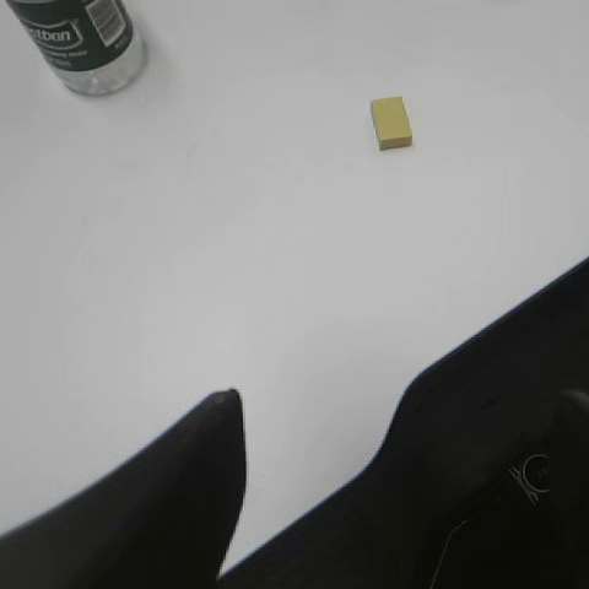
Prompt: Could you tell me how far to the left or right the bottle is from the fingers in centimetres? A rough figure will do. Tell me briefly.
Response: Around 18 centimeters left.

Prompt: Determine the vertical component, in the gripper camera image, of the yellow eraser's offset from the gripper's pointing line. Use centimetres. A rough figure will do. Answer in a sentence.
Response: Shift 3 centimeters up to line up.

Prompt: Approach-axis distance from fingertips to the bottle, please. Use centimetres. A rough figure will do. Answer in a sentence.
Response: That'd be 28 centimeters.

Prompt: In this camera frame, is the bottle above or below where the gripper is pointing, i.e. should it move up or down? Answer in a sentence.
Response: I'd say up.

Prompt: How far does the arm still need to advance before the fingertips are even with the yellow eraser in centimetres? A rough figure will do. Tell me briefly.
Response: About 29 centimeters.

